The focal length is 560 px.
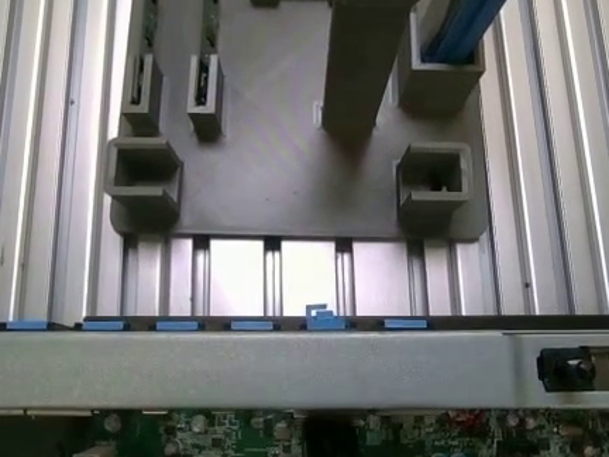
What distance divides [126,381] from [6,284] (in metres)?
0.217

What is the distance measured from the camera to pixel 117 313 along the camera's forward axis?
0.971ft

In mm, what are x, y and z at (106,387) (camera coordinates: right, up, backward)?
(-44, -35, -122)

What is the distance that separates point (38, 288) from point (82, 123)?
3.96 inches

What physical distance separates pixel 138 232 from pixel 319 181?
0.104 m

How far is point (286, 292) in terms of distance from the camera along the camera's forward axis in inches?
11.88

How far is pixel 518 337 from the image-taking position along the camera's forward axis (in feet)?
0.416

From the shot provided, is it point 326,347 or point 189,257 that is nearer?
point 326,347

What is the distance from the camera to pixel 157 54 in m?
0.325

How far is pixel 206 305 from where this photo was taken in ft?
0.986

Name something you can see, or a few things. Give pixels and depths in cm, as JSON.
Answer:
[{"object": "tall grey post", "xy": [370, 27], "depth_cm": 21.6}]

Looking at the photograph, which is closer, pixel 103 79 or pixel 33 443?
pixel 33 443

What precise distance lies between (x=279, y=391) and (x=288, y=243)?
0.616 feet

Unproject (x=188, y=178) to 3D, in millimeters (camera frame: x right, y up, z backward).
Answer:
(-66, 28, -311)

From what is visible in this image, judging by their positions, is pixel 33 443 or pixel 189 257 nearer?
pixel 33 443

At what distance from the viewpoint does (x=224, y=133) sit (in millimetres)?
318

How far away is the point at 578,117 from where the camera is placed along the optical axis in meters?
0.334

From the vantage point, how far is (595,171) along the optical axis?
1.067ft
